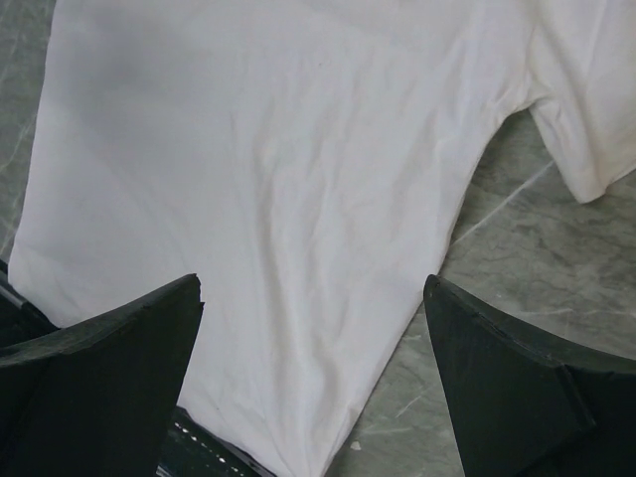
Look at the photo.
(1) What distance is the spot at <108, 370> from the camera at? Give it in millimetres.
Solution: About 87 mm
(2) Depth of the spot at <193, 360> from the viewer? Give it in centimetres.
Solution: About 38.8 cm
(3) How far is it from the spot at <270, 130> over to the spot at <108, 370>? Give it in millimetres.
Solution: About 269 mm
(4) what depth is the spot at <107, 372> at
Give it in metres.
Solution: About 0.086 m
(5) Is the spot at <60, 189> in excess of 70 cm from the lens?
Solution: No
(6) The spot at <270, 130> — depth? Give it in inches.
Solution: About 12.9 in
